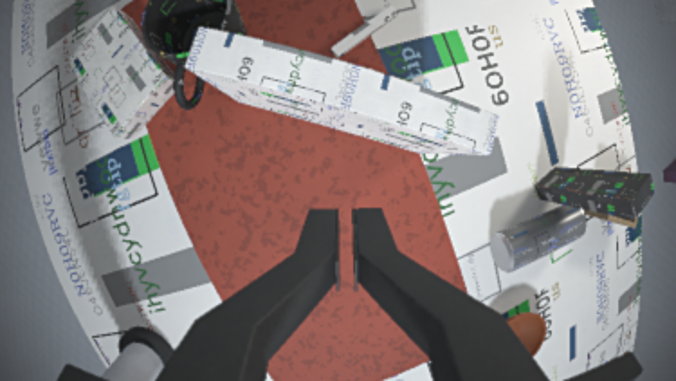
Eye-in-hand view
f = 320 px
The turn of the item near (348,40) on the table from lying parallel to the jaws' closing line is 39°.
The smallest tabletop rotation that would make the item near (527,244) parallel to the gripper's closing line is 13°.
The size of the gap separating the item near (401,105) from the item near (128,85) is 74 millimetres.
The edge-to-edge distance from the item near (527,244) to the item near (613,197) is 12 millimetres.
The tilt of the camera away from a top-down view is 8°.
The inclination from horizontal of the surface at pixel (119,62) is 0°.
